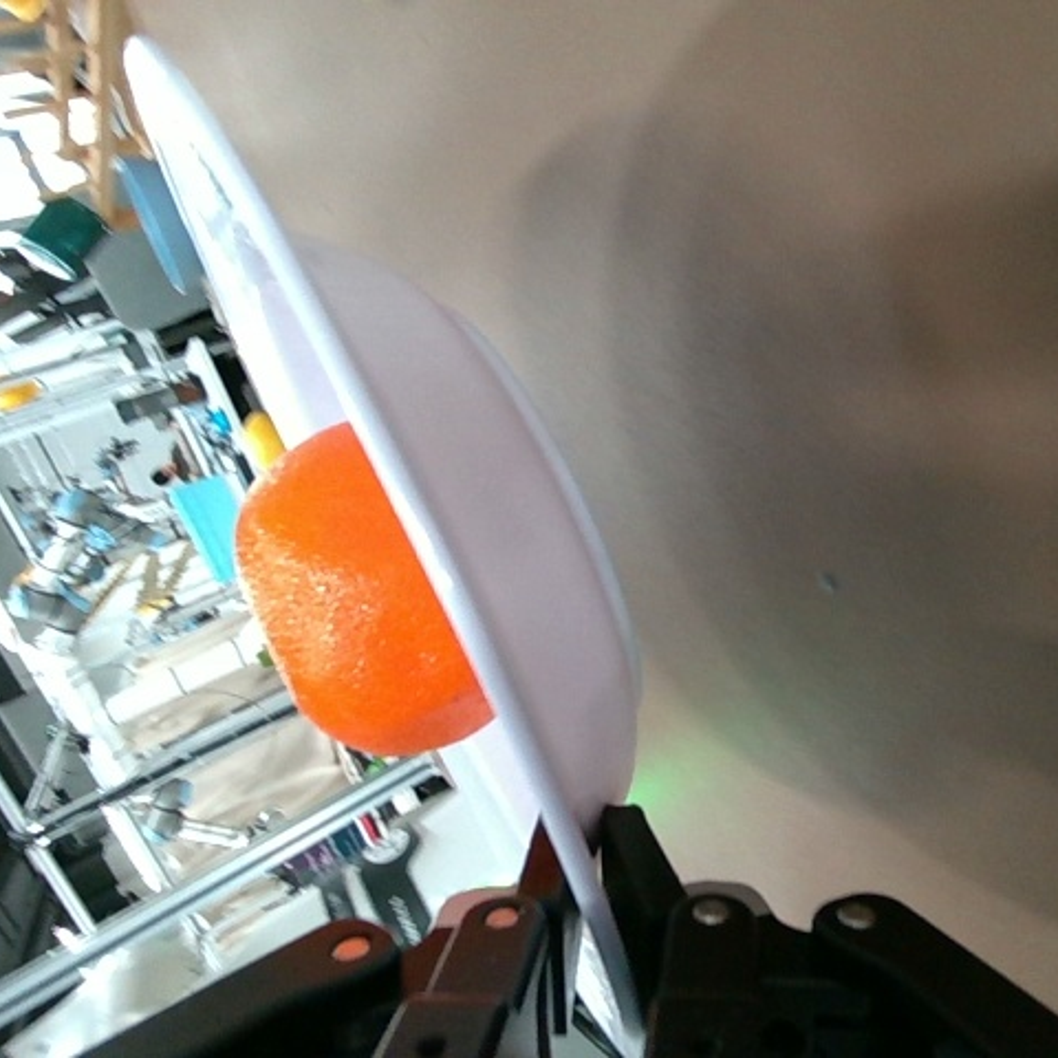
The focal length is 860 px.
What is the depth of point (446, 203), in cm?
34.7
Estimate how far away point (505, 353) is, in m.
0.363
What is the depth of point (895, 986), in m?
0.099
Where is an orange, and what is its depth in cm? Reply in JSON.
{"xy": [362, 644], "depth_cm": 15.2}
